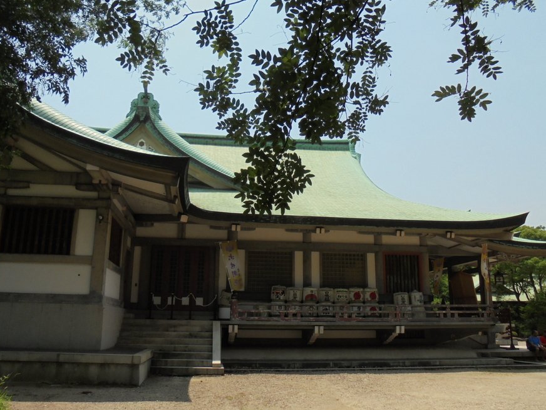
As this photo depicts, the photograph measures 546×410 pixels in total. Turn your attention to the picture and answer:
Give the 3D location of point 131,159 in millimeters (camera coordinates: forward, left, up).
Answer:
(9568, 2772, 888)

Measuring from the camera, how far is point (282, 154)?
4.74 m

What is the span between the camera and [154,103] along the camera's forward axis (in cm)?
1730

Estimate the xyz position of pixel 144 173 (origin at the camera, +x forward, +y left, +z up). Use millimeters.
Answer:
(9832, 2570, 635)

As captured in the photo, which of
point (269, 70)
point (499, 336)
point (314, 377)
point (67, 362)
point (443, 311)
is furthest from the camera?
point (499, 336)

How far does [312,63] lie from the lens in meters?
4.30

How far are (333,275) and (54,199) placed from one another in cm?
892

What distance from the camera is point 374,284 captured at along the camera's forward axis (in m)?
16.0

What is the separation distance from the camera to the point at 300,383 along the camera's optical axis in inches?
414

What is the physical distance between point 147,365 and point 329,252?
24.4 feet

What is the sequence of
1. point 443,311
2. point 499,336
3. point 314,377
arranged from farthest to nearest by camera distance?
point 499,336, point 443,311, point 314,377

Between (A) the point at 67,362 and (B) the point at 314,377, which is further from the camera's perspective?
(B) the point at 314,377

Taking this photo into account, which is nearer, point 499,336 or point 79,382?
point 79,382

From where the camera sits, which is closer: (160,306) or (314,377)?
(314,377)

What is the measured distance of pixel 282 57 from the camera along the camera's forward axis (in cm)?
438

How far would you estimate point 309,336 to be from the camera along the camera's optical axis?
571 inches

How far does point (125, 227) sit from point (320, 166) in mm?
9809

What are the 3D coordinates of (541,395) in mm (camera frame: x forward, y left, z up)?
(9511, -5136, -3641)

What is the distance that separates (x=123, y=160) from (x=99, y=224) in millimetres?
1799

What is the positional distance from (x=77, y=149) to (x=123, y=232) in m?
3.69

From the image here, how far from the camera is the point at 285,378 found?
11.0 m

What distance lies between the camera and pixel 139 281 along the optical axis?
14876mm

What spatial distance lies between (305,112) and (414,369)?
10.7m
